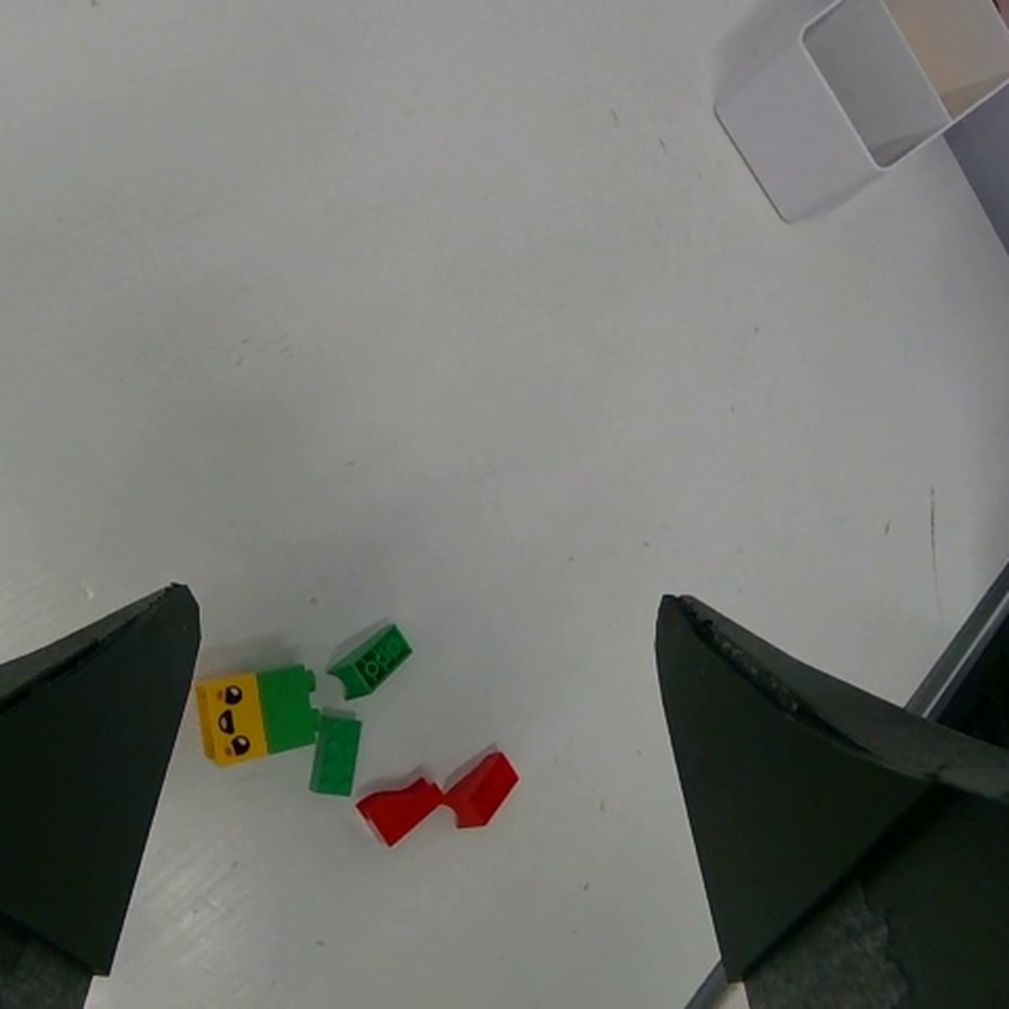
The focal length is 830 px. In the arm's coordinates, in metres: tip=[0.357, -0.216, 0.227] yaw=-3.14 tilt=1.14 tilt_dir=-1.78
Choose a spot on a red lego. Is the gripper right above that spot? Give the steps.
Red lego: at (476, 797)
Where the gripper would land: (230, 647)
Offset right in the picture ≈ 0.109 m
Offset up in the picture ≈ -0.063 m
Picture right, in the arm's axes = (cos(yaw), sin(yaw)) = (cos(-3.14), sin(-3.14)) = (-1.000, -0.002)
Picture up, in the arm's axes = (-sin(yaw), cos(yaw)) = (0.002, -1.000)
Move = offset right * picture right + offset up * picture up = 0.109 * (-1.000, -0.002) + (-0.063) * (0.002, -1.000) = (-0.109, 0.063) m
New position = tip + move = (0.357, -0.216) + (-0.109, 0.063) = (0.248, -0.153) m
Distance to move = sqrt((-0.109)^2 + 0.063^2) = 0.126 m
Lined up (within 0.02 m)? 0.126 >= 0.02, so no
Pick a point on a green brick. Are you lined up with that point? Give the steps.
Green brick: at (341, 734)
Where the gripper would land: (230, 647)
Offset right in the picture ≈ 0.048 m
Offset up in the picture ≈ -0.036 m
Picture right, in the arm's axes = (cos(yaw), sin(yaw)) = (cos(-3.14), sin(-3.14)) = (-1.000, -0.002)
Picture up, in the arm's axes = (-sin(yaw), cos(yaw)) = (0.002, -1.000)
Move = offset right * picture right + offset up * picture up = 0.048 * (-1.000, -0.002) + (-0.036) * (0.002, -1.000) = (-0.048, 0.036) m
New position = tip + move = (0.357, -0.216) + (-0.048, 0.036) = (0.309, -0.180) m
Distance to move = sqrt((-0.048)^2 + 0.036^2) = 0.060 m
Lined up (within 0.02 m)? 0.060 >= 0.02, so no
